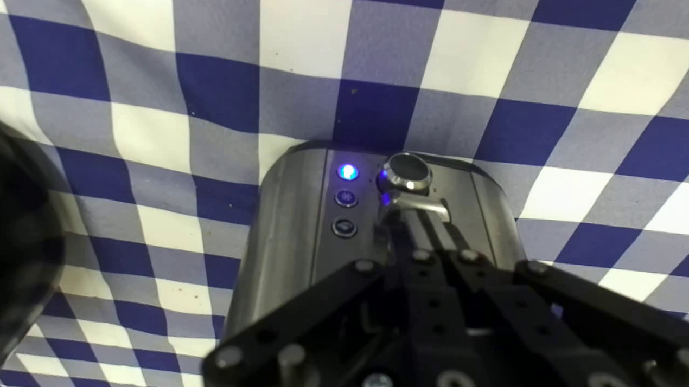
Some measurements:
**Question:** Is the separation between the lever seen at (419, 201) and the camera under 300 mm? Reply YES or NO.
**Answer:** YES

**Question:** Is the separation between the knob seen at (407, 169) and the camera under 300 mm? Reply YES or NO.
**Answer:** YES

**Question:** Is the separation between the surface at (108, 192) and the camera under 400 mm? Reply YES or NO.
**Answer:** YES

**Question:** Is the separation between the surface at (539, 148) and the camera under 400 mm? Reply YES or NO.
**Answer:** YES

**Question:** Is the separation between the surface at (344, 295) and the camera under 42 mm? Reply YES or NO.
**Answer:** NO

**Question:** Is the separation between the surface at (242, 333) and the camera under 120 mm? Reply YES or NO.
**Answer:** YES

